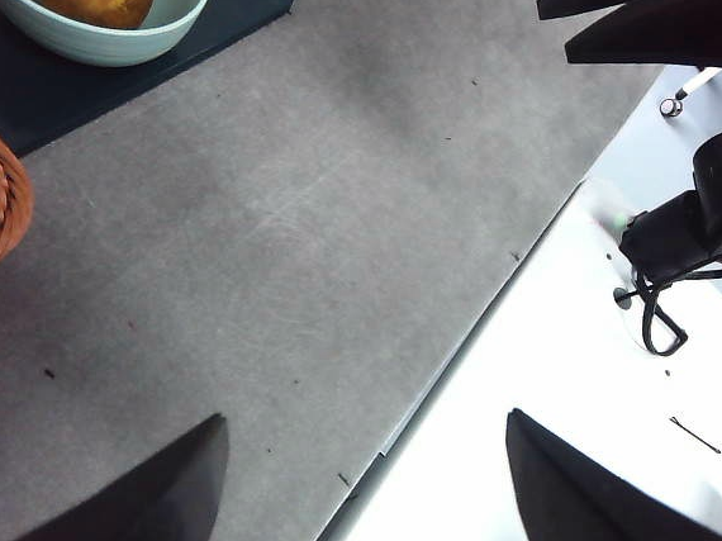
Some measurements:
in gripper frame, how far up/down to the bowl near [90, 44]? The gripper should go 8.4cm up.
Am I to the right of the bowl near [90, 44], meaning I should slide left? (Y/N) Y
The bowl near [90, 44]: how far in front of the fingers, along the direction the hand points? 20.6cm more.
